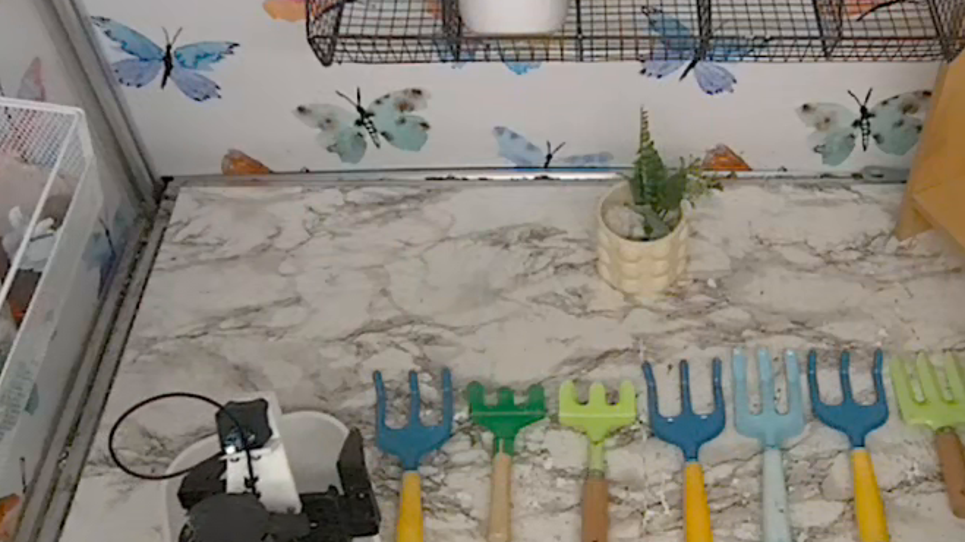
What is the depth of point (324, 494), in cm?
81.3
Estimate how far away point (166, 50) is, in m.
1.133
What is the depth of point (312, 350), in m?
1.096
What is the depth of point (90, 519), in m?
0.979
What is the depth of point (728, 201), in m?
1.222
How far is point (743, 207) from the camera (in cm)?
122.3
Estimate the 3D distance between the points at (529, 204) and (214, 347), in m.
0.364
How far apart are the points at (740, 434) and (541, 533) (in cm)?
20.7
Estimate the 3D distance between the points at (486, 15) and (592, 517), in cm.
44.5
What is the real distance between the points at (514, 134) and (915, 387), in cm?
51.5
